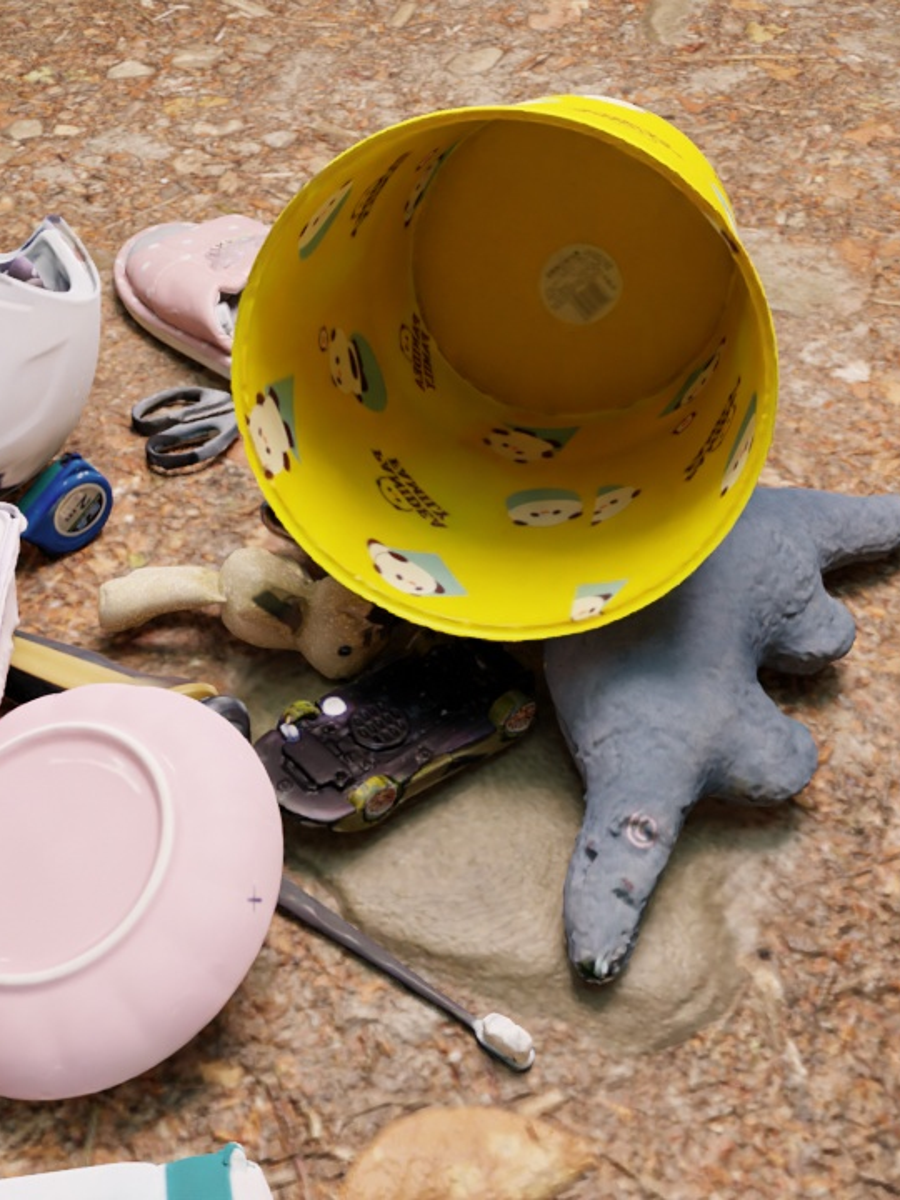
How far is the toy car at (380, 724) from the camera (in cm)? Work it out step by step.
Edges: (276, 795), (532, 677)
Real size ≈ 13.6 cm
Size in pixels = √((532 - 276)² + (795 - 677)²) = 282 px
Focal length ≈ 1530 px
Depth = focal length × real size / size in pixels = 1530 × 13.6 / 282 = 73.8 cm
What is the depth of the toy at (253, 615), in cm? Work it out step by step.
Edges: (105, 582), (390, 639)
Real size ≈ 15.1 cm
Size in pixels = √((390 - 105)² + (639 - 582)²) = 291 px
Depth = focal length × real size / size in pixels = 1530 × 15.1 / 291 = 79.4 cm
